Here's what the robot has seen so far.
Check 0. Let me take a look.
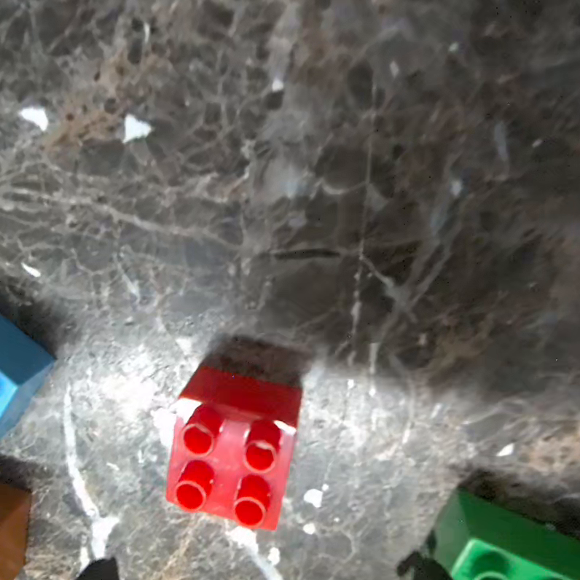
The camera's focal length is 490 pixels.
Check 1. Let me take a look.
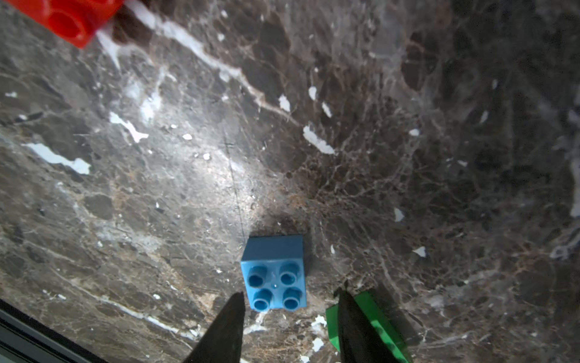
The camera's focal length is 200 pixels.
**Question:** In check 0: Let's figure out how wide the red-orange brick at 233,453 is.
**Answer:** approximately 1.2 inches

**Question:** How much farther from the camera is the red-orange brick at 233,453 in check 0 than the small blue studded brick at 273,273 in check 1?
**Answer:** 1.0 inches

